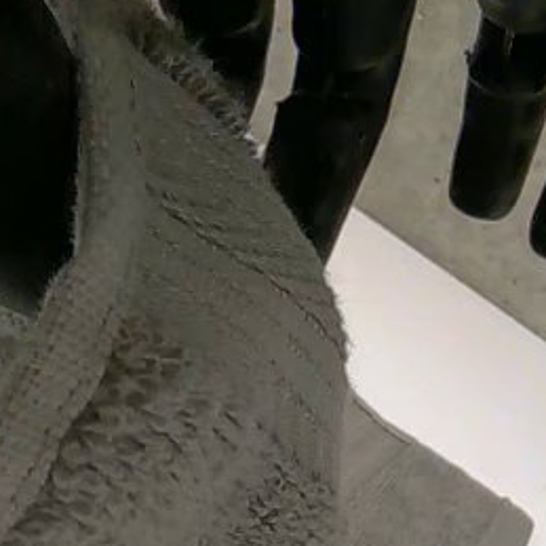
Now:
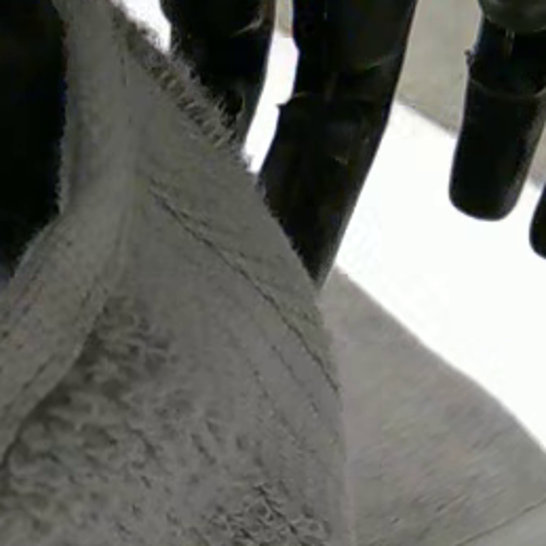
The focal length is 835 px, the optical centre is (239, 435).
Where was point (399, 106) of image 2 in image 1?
hidden
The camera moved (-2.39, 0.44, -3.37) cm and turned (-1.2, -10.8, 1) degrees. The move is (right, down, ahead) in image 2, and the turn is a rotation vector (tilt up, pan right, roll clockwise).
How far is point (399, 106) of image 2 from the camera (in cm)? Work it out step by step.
Same point in image 1: hidden, so can't triangulate
Depth ≈ 75.6 cm
